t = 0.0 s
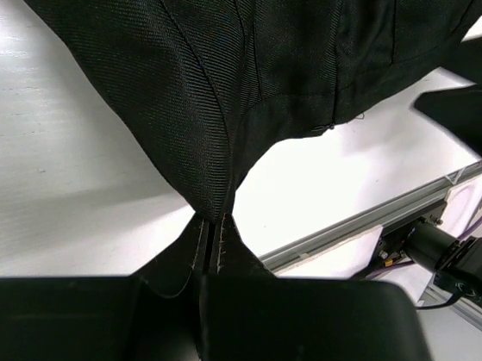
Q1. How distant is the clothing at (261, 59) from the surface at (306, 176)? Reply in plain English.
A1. The real-world distance between the surface at (306, 176) and the clothing at (261, 59) is approximately 13.4 cm.

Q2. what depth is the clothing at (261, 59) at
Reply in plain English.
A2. Looking through the camera, the clothing at (261, 59) is about 20.2 cm away.

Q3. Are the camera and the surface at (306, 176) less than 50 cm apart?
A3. yep

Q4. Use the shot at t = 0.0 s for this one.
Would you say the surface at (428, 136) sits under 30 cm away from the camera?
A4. nope

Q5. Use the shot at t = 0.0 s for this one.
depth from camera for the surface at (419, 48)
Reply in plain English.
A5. The surface at (419, 48) has a depth from the camera of 26.7 cm.

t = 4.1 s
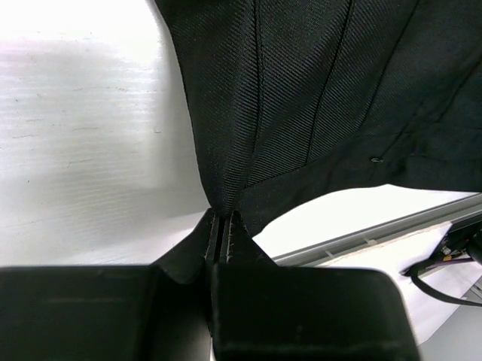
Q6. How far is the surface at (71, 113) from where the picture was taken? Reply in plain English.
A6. From the lens, the surface at (71, 113) is about 12.7 cm away.

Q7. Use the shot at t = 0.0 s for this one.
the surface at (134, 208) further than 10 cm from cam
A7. yep

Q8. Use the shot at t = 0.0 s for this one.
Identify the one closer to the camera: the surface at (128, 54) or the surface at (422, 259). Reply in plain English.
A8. Of the surface at (128, 54) and the surface at (422, 259), the camera is closer to the surface at (128, 54).

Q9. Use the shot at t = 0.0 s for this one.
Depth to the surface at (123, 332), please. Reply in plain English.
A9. Relative to the camera, the surface at (123, 332) sits at a depth of 3.6 cm.

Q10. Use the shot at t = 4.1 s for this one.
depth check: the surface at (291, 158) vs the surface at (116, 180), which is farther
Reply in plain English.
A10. Out of the surface at (291, 158) and the surface at (116, 180), the one further from the camera is the surface at (291, 158).

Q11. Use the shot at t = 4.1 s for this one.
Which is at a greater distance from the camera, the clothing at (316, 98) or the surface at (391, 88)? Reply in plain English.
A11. Of the clothing at (316, 98) and the surface at (391, 88), the more distant from the viewpoint is the surface at (391, 88).

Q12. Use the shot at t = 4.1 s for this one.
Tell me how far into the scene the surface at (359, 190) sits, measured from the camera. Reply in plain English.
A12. From the look of it, the surface at (359, 190) is 25.9 cm from the camera.

